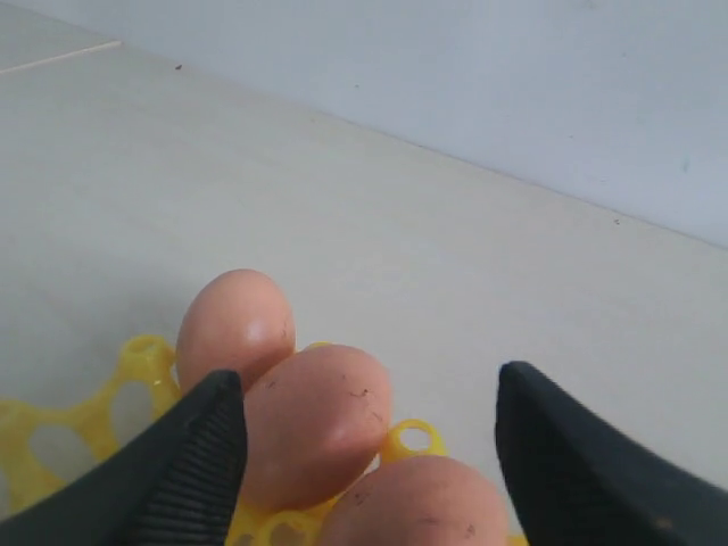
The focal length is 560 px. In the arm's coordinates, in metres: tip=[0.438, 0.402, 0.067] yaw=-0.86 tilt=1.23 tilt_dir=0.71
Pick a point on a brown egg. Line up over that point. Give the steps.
Brown egg: pixel (320, 410)
Where the gripper would land: (364, 495)
Gap right in the picture ≈ -0.012 m
Gap up in the picture ≈ 0.024 m
Picture right, in the arm's axes = (cos(yaw), sin(yaw)) = (cos(-0.86), sin(-0.86)) = (0.652, -0.758)
Picture up, in the arm's axes = (-sin(yaw), cos(yaw)) = (0.758, 0.652)
Move = gap right * picture right + gap up * picture up = -0.012 * (0.652, -0.758) + 0.024 * (0.758, 0.652) = (0.010, 0.025) m
New position = tip + move = (0.438, 0.402) + (0.010, 0.025) = (0.448, 0.427) m
Length of the move = sqrt(0.010^2 + 0.025^2) = 0.027 m
Lined up already (within 0.02 m)? 0.027 >= 0.02, so no
